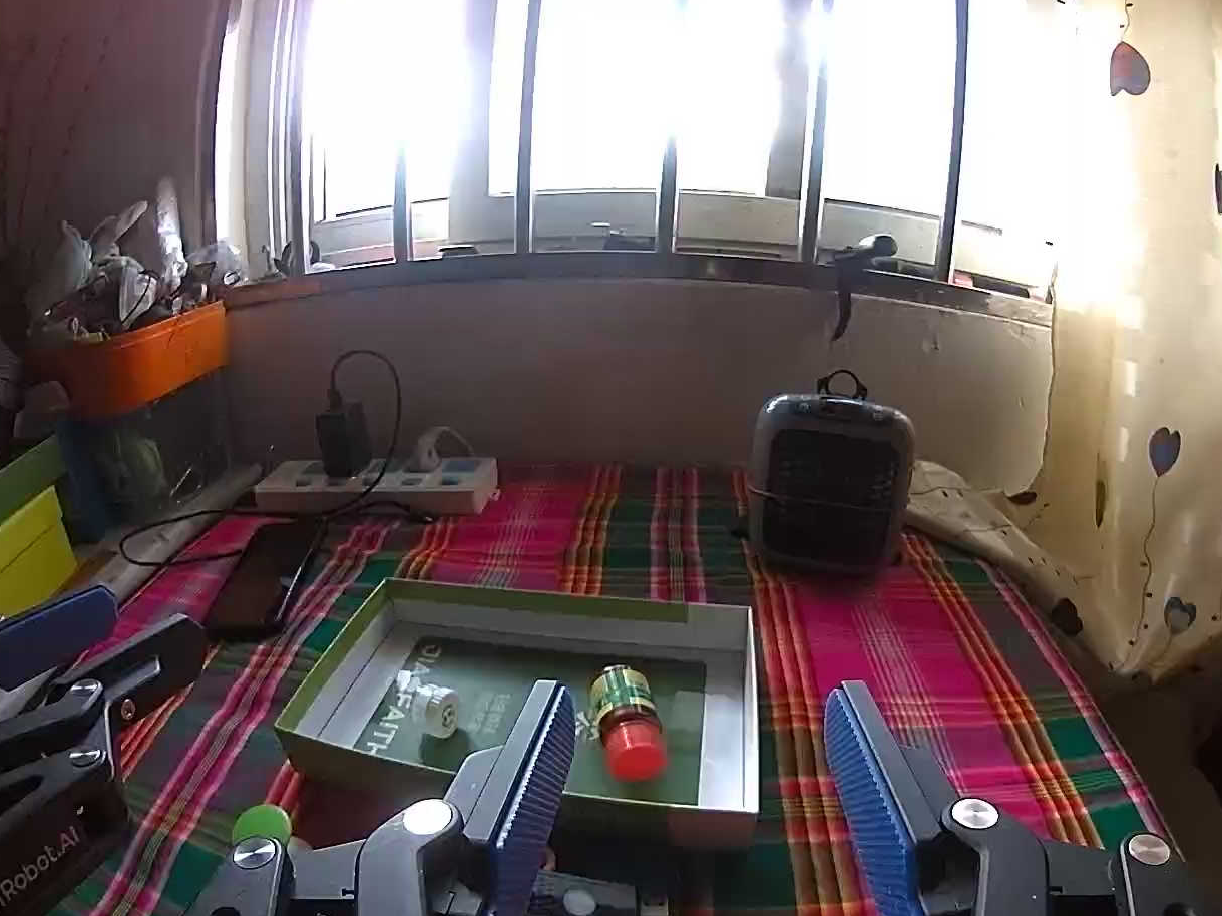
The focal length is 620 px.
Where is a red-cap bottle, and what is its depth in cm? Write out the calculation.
Pixel: (628, 730)
Edges: (592, 735), (658, 713)
Size in pixels = sqrt((658 - 592)^2 + (735 - 713)^2) = 70 px
Real size ≈ 3.5 cm
Distance from the camera = focal length * real size / size in pixels = 620 * 3.5 / 70 = 31.0 cm
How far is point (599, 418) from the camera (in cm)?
61.5
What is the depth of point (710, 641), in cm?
37.8
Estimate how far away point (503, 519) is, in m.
0.526
